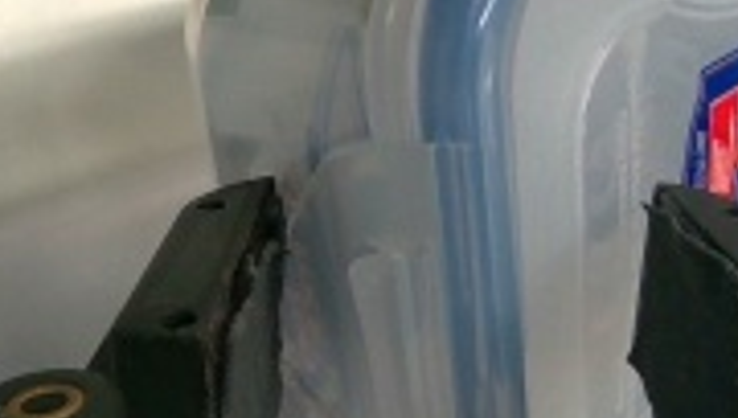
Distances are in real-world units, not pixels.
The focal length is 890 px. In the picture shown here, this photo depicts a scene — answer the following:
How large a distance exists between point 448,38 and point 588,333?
0.041 metres

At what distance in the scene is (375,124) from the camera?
0.086m

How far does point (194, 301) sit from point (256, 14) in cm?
3.7

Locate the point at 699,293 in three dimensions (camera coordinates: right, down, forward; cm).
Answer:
(3.2, 0.8, 8.5)

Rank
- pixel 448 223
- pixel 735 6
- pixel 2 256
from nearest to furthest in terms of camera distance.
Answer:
pixel 448 223, pixel 735 6, pixel 2 256

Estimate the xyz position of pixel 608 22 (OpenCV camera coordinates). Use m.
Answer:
(0.026, -0.020, 0.095)

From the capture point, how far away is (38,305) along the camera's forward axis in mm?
157

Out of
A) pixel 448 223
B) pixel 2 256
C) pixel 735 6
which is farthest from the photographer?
pixel 2 256

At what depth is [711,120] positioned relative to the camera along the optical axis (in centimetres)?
12.3

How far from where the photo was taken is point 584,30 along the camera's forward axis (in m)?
0.091

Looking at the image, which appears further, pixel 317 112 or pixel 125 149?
pixel 125 149

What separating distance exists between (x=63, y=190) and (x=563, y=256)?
0.106m

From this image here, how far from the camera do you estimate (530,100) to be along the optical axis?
0.086m

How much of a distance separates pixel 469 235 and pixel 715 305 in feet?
0.077

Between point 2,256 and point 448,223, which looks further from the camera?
point 2,256

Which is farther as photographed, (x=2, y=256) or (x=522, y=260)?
(x=2, y=256)

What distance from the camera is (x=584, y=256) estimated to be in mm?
98

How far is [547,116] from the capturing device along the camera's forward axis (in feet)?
0.292

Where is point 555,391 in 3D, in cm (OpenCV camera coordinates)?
(2.0, 2.0, 9.7)

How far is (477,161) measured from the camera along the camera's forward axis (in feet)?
0.268

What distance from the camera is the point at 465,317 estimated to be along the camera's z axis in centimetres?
8.6

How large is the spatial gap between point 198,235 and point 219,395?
21mm
